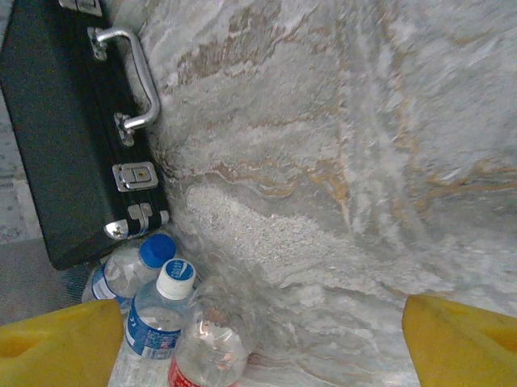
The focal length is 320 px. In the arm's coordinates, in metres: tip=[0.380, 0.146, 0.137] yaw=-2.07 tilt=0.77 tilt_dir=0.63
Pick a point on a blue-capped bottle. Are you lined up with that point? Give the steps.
Blue-capped bottle: at (133, 265)
Going straight down, the gripper lands at: (399, 230)
Gap right in the picture ≈ -0.234 m
Gap up in the picture ≈ -0.062 m
Picture right, in the arm's axes = (cos(yaw), sin(yaw)) = (cos(-2.07), sin(-2.07)) = (-0.479, -0.878)
Picture up, in the arm's axes = (-sin(yaw), cos(yaw)) = (0.878, -0.479)
Move = gap right * picture right + gap up * picture up = -0.234 * (-0.479, -0.878) + (-0.062) * (0.878, -0.479) = (0.058, 0.235) m
Target = tip + move = (0.380, 0.146) + (0.058, 0.235) = (0.438, 0.381) m
Distance to move = sqrt(0.058^2 + 0.235^2) = 0.242 m
Lined up (within 0.02 m)? 0.242 >= 0.02, so no
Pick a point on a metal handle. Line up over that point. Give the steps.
Metal handle: at (99, 35)
Going straight down, the gripper lands at: (399, 230)
Gap right in the picture ≈ -0.276 m
Gap up in the picture ≈ 0.164 m
Picture right, in the arm's axes = (cos(yaw), sin(yaw)) = (cos(-2.07), sin(-2.07)) = (-0.479, -0.878)
Picture up, in the arm's axes = (-sin(yaw), cos(yaw)) = (0.878, -0.479)
Move = gap right * picture right + gap up * picture up = -0.276 * (-0.479, -0.878) + 0.164 * (0.878, -0.479) = (0.276, 0.164) m
Target = tip + move = (0.380, 0.146) + (0.276, 0.164) = (0.656, 0.310) m
Distance to move = sqrt(0.276^2 + 0.164^2) = 0.321 m
Lined up already (within 0.02 m)? 0.321 >= 0.02, so no
